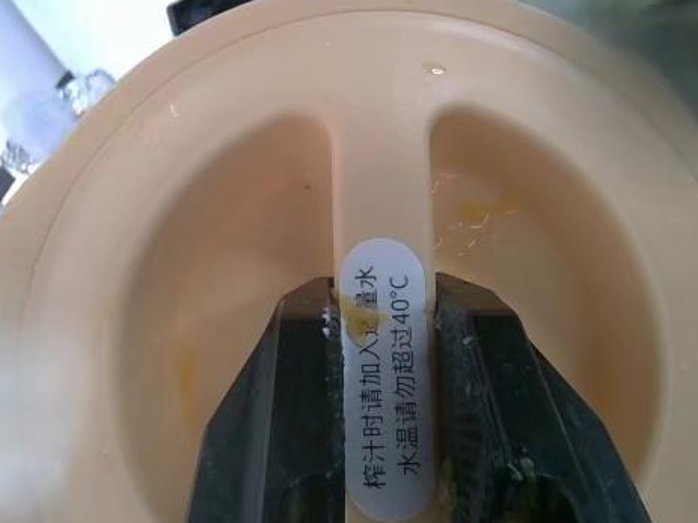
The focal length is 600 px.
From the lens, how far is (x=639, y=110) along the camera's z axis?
11.3 cm

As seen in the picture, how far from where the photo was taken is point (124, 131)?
105 millimetres

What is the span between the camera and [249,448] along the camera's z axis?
6.4cm

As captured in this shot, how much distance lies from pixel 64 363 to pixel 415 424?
0.056m

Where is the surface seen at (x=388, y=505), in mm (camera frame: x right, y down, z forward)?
(5, 33, 82)

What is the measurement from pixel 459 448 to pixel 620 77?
0.080 metres

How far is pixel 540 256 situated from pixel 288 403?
2.58 inches

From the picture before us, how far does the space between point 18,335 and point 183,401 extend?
0.098 feet

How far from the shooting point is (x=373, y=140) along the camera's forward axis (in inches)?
3.98

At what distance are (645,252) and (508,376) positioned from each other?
0.153 feet

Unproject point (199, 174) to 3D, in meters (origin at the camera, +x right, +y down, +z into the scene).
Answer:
(-0.026, -0.016, 0.105)

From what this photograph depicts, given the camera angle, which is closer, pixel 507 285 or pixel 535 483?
pixel 535 483

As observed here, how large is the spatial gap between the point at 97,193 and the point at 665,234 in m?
0.098

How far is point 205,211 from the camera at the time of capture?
109 millimetres

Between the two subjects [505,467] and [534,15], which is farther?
[534,15]

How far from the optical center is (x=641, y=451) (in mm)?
95

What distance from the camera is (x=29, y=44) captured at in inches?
38.17

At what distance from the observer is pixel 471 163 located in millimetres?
115

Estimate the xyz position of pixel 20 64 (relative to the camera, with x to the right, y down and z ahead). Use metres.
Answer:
(-0.539, -0.325, 0.946)

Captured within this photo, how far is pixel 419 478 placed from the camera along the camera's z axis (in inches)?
3.25

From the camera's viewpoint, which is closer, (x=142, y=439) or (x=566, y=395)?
(x=566, y=395)
